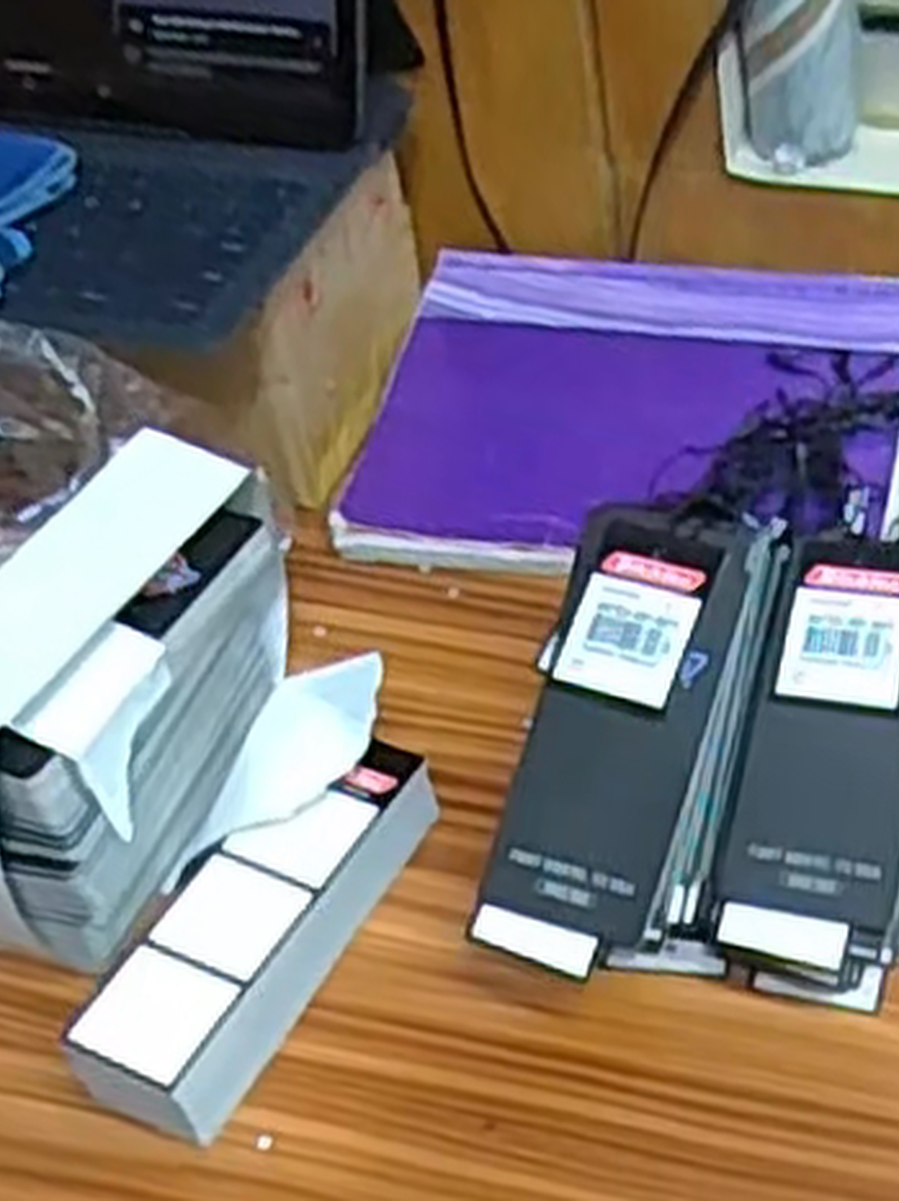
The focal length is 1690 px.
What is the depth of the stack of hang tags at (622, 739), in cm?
48.2
